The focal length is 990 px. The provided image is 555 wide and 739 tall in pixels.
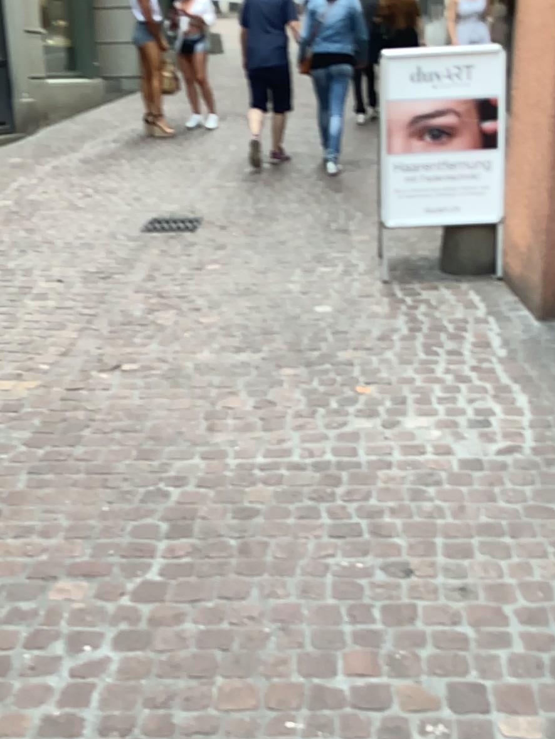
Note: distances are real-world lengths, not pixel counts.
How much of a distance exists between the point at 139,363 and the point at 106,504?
4.08 feet

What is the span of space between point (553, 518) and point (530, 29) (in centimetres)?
249

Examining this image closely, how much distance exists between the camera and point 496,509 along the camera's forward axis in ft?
9.86

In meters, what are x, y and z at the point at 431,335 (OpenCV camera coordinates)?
(0.69, -0.15, 4.43)

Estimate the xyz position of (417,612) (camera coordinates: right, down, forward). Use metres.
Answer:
(0.36, 0.63, 2.55)

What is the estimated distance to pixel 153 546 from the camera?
289 cm

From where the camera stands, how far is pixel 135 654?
7.98 feet

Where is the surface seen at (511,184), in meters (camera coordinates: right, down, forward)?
(1.11, -0.88, 4.74)

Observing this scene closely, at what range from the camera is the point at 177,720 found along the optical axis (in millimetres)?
2213

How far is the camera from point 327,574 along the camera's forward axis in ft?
8.94

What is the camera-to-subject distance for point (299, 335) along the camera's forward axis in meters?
4.53

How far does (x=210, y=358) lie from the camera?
170 inches

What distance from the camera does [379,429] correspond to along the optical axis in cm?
355

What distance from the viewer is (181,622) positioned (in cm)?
255

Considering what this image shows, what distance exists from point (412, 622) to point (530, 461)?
3.16 ft
